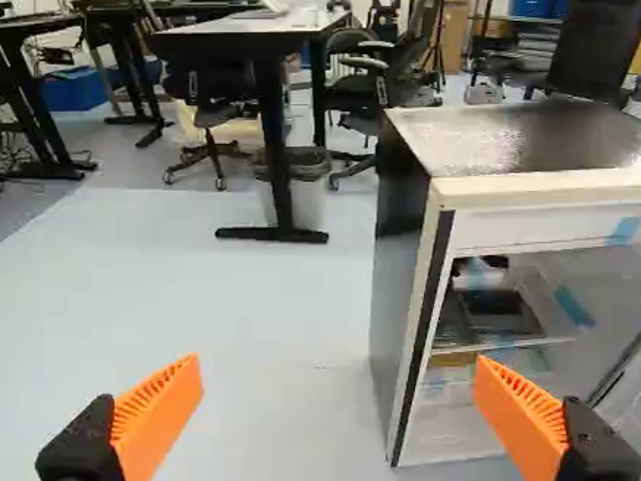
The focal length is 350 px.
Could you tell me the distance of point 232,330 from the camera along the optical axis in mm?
1302

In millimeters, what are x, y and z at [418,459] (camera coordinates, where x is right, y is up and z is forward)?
(257, -574, 834)

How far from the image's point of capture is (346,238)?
178.8 cm

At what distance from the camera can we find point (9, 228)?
2.086 m

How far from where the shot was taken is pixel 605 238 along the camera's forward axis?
1.883 ft

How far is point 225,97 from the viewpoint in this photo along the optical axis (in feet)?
6.768

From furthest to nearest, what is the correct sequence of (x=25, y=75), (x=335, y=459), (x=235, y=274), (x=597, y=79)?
(x=597, y=79) > (x=25, y=75) > (x=235, y=274) > (x=335, y=459)

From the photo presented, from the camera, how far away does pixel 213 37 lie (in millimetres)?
1022

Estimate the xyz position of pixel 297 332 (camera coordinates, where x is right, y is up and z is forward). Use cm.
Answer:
(-8.5, -34.6, 127.5)

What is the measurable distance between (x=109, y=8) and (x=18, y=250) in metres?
1.455

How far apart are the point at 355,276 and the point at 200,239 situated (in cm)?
85.1

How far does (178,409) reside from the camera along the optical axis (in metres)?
0.149

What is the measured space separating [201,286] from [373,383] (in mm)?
861

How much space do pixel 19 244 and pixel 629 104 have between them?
4.893m

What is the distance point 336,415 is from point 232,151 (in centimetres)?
216.4

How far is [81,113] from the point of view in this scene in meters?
4.170

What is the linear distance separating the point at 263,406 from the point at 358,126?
1.491 m

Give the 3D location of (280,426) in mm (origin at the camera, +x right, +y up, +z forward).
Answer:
(-116, -548, 974)

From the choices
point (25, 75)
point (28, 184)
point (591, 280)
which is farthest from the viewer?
point (28, 184)

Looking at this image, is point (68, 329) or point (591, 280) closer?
point (591, 280)

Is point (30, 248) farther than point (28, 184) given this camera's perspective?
No

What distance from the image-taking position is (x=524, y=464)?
12.2cm

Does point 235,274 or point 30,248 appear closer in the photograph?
point 235,274
